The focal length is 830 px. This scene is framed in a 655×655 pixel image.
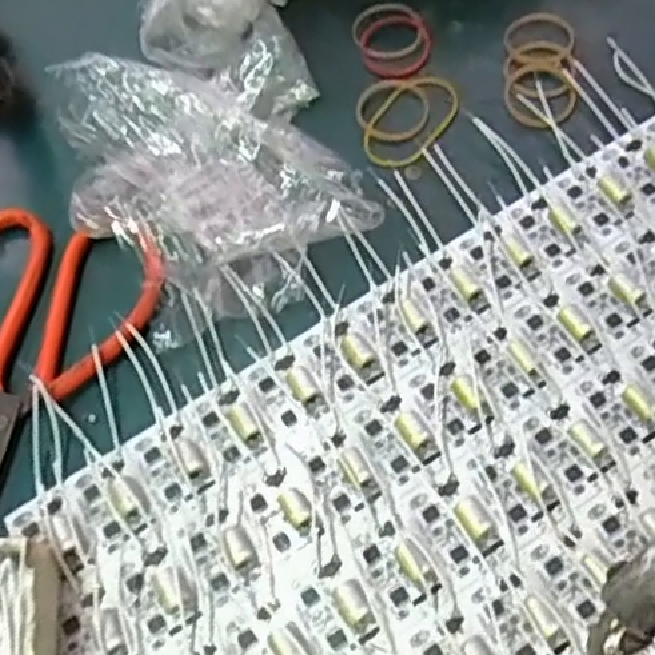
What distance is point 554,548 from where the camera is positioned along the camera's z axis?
25.3 centimetres

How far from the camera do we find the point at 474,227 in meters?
0.306

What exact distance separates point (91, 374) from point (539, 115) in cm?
19.4

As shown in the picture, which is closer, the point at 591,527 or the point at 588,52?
the point at 591,527

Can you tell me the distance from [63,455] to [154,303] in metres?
0.060

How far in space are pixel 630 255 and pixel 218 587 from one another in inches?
7.12

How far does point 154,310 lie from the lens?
1.010 feet

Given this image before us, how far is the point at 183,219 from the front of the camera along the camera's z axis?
313mm

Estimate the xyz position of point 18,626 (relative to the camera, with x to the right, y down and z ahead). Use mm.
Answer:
(-90, 88, 258)

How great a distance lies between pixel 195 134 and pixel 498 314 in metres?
0.135

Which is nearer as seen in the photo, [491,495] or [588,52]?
[491,495]

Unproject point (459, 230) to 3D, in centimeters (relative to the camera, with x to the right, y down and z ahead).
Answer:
(5.0, -3.7, 30.8)

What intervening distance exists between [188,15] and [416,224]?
0.135 meters

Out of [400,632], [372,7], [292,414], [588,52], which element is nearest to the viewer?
[400,632]

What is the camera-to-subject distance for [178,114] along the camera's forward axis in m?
0.325

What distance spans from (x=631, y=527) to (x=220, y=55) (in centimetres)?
24.1

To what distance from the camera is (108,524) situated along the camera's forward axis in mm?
284

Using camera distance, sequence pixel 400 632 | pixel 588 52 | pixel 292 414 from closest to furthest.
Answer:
1. pixel 400 632
2. pixel 292 414
3. pixel 588 52

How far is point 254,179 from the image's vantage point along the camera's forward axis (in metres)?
0.318

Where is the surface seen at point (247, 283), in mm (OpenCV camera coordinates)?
(-28, -16, 306)

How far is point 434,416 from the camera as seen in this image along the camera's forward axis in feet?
0.914

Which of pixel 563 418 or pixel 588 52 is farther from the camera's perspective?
pixel 588 52

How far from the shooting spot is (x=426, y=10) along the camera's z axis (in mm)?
354
